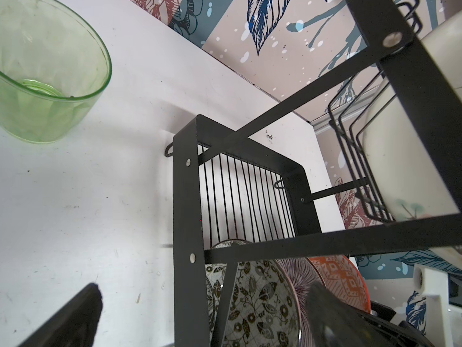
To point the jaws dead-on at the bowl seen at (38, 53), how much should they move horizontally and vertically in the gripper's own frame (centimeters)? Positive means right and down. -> [-14.5, -9.0]
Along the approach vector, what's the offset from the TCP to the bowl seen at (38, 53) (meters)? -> 0.156
